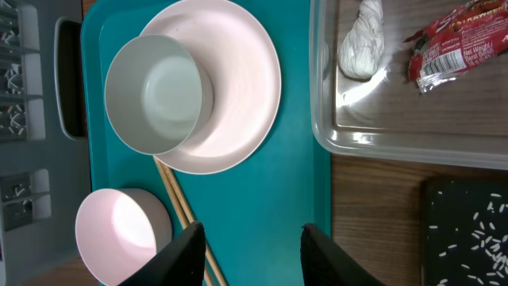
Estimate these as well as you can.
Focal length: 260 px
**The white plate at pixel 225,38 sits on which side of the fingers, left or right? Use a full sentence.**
With respect to the fingers, the white plate at pixel 225,38 is located on the left.

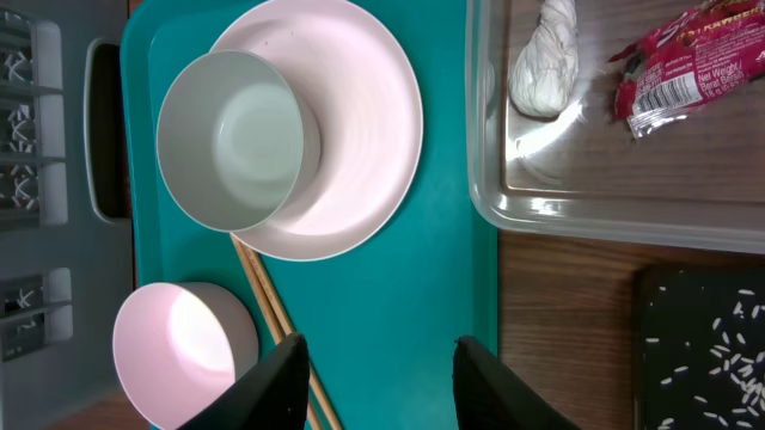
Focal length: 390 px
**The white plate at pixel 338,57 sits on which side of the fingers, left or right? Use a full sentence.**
With respect to the fingers, the white plate at pixel 338,57 is located on the left.

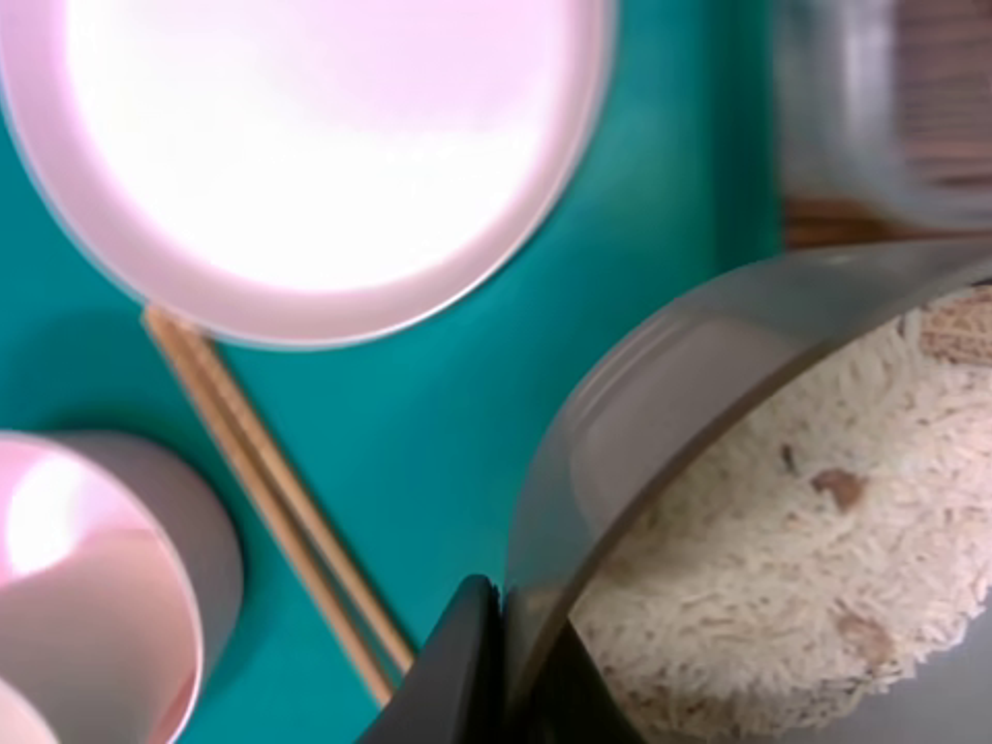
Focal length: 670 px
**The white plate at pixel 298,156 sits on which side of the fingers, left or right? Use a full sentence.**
With respect to the fingers, the white plate at pixel 298,156 is located on the left.

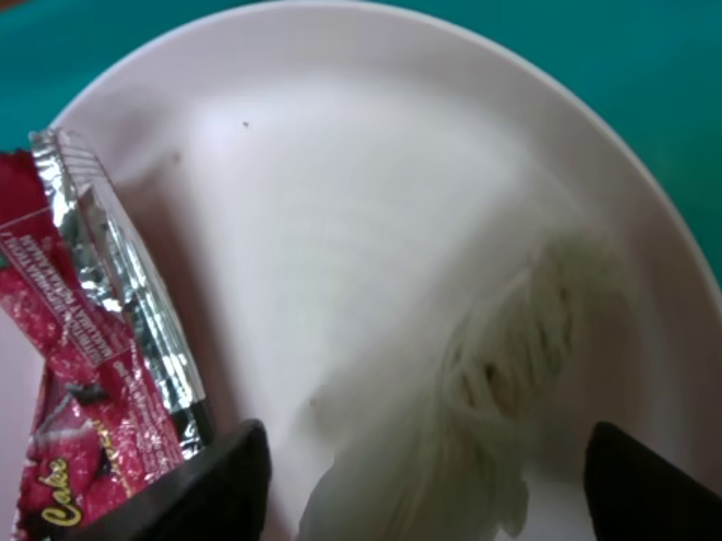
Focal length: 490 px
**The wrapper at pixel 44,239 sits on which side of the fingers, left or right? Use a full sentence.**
With respect to the fingers, the wrapper at pixel 44,239 is located on the left.

